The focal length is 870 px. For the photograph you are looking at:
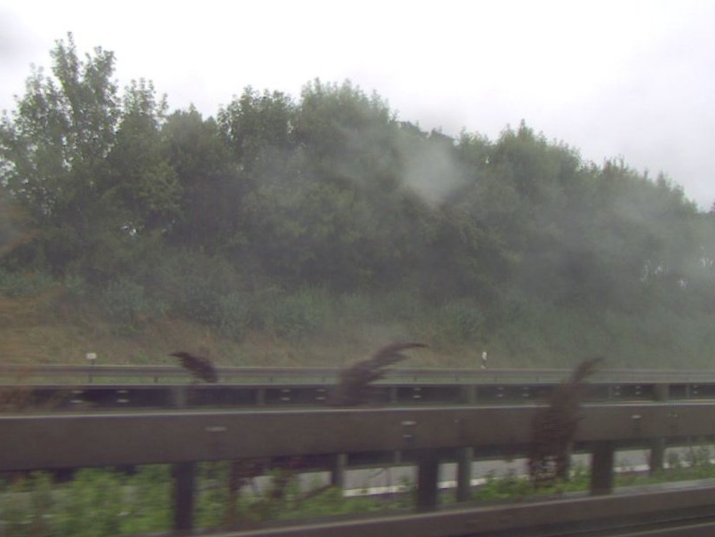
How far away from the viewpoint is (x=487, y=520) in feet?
13.1

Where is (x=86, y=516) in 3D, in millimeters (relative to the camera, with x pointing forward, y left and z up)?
(4446, 1439, -1265)

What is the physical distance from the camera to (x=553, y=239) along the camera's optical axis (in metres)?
49.0

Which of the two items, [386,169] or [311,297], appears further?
[386,169]

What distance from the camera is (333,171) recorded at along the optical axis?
37.7 m

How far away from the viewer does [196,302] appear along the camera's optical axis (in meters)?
31.5

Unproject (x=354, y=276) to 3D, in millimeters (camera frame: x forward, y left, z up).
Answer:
(38985, 198, -332)

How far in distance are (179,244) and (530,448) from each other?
31674 millimetres

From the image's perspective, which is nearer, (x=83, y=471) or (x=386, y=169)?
(x=83, y=471)

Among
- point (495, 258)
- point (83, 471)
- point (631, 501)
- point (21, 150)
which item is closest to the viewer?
point (83, 471)

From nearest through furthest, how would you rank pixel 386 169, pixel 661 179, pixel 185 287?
1. pixel 185 287
2. pixel 386 169
3. pixel 661 179

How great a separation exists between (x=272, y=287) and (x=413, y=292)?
8.58 m

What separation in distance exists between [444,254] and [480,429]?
125 feet

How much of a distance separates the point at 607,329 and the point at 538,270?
4.79m

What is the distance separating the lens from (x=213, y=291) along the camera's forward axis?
3176 centimetres

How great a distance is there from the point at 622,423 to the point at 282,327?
1123 inches

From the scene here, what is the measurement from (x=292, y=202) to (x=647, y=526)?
31.7m

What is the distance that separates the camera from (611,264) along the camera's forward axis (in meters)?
48.8

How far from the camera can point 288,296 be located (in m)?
33.8

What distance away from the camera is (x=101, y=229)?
1190 inches

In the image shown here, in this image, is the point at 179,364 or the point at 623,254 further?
the point at 623,254

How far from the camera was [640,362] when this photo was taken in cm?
4381

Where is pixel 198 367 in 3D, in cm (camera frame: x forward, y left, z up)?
(608, 112, -67)
